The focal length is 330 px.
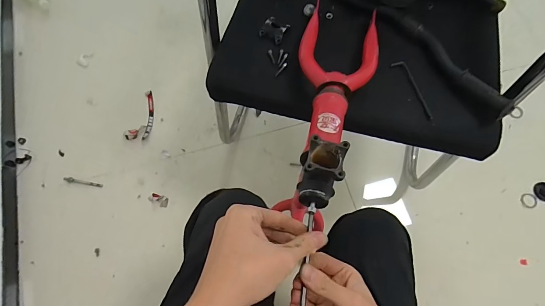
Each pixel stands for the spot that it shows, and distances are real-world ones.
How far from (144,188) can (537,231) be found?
3.622ft

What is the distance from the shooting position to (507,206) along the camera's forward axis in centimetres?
91.0

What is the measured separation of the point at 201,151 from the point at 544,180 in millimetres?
997

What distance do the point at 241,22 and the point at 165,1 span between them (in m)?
0.724

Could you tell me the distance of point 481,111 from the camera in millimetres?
485

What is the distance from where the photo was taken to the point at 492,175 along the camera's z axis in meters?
0.921

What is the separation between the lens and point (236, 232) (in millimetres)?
288

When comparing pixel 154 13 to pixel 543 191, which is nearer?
pixel 543 191

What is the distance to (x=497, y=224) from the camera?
0.896 meters

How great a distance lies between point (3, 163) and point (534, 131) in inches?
60.80

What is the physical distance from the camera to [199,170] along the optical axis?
952mm

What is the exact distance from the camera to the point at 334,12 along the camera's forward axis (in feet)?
1.904

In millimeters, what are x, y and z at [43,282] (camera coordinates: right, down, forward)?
(-600, 340, 852)

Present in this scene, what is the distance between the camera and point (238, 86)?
547 millimetres

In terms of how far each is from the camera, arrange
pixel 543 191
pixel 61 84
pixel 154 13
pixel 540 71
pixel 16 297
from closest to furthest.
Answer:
pixel 540 71, pixel 16 297, pixel 543 191, pixel 61 84, pixel 154 13

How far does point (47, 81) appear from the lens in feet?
3.392

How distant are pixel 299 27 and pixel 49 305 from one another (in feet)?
2.977

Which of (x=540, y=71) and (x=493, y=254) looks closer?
(x=540, y=71)

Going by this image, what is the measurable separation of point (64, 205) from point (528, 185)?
130.9 centimetres

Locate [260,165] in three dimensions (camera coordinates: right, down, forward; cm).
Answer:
(-3.6, 3.7, 97.5)

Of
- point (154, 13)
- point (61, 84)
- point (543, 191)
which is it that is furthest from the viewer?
point (154, 13)

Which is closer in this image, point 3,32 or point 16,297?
point 16,297

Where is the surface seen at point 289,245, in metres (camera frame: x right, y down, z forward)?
(0.016, 0.087, 0.303)
